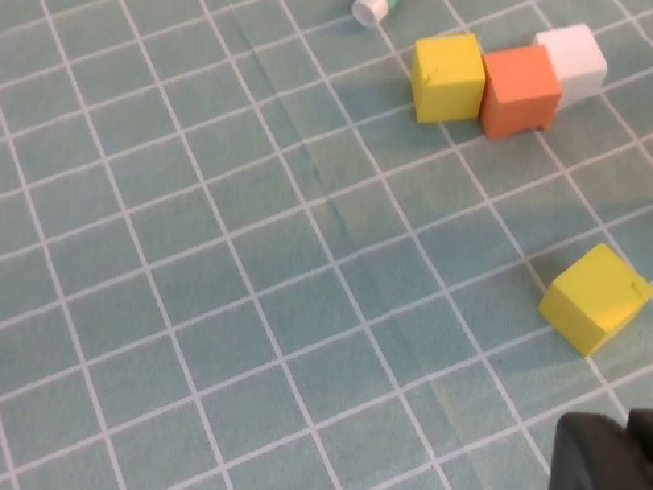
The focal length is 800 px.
Distance from camera: which is greater, the spot at pixel 77,79 or the lone cube at 594,299?
The spot at pixel 77,79.
Distance from camera: which is greater, the spot at pixel 647,197 or the spot at pixel 152,474?
The spot at pixel 647,197.
Distance from camera: which is greater, the spot at pixel 273,488 or the spot at pixel 417,75?
The spot at pixel 417,75.
How far is the spot at pixel 420,136 from where the picture was taken?
46.9 cm.
Distance from the spot at pixel 647,197 to the lone cube at 594,299?
9.7 cm.
